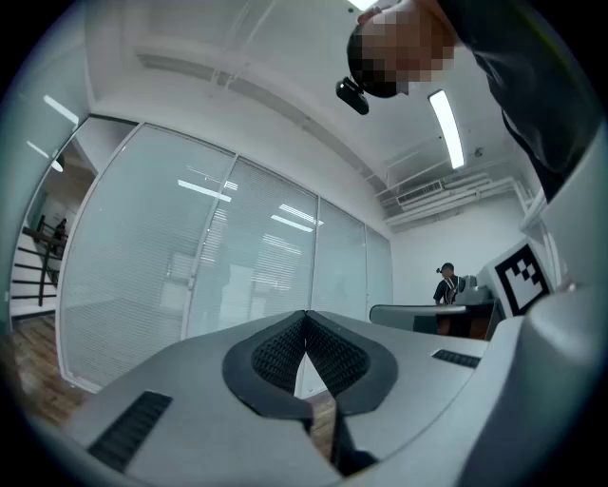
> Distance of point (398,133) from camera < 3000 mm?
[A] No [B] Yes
[B] Yes
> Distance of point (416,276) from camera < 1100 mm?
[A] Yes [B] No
[B] No
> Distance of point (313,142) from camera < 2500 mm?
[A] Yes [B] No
[A] Yes
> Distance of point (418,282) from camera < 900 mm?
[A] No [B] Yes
[A] No
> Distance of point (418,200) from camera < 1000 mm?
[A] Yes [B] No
[B] No
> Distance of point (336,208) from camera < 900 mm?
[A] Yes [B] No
[B] No
